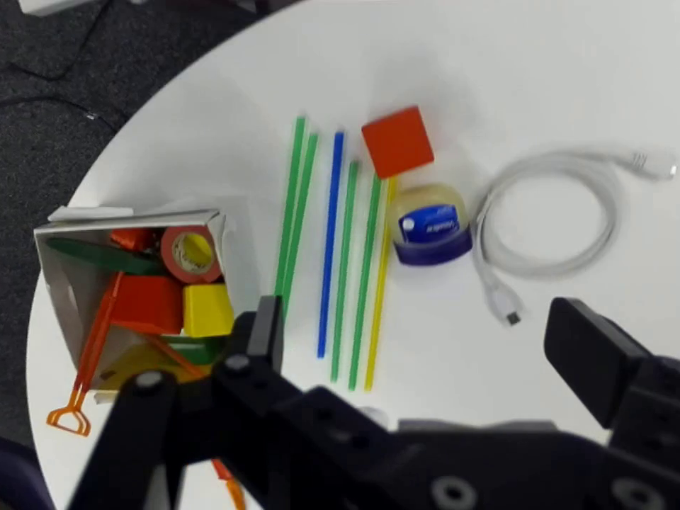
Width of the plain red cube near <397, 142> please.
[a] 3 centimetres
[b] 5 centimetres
[b] 5 centimetres
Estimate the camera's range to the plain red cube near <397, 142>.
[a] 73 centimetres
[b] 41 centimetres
[b] 41 centimetres
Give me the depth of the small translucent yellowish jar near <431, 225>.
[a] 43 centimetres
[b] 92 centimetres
[a] 43 centimetres
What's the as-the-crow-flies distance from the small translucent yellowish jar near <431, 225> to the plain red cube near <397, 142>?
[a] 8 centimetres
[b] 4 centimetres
[a] 8 centimetres
